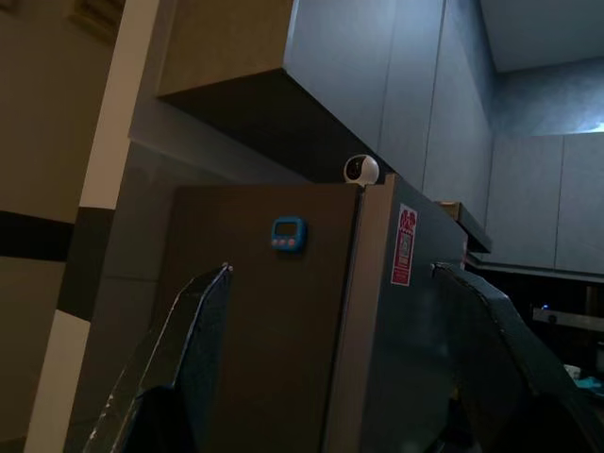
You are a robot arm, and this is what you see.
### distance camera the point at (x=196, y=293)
8.7 centimetres, roughly.

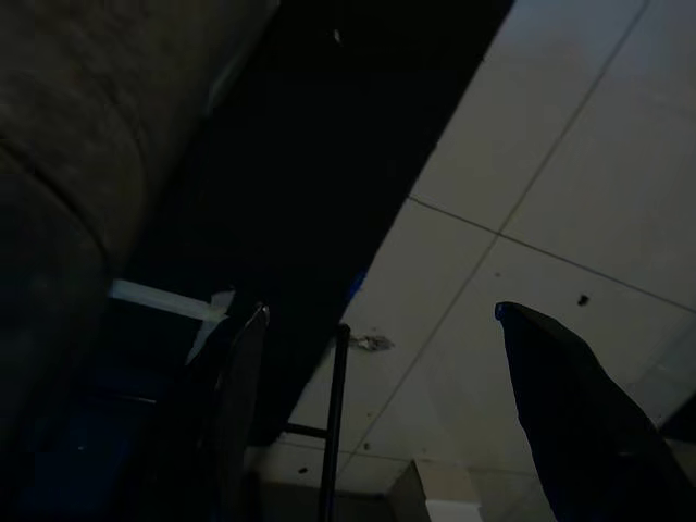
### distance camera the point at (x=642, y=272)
96.0 centimetres, roughly.

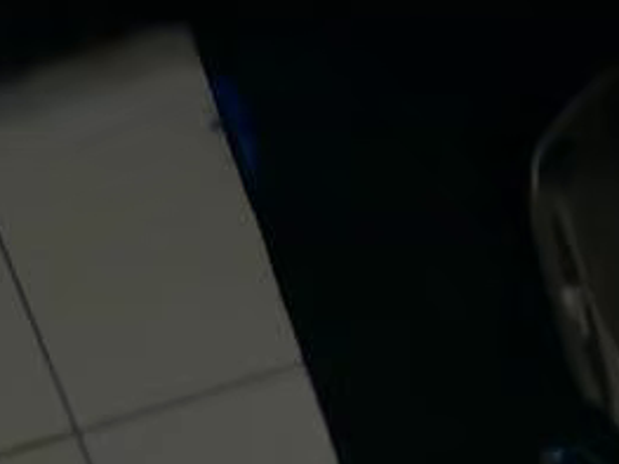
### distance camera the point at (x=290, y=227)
55.0 centimetres, roughly.

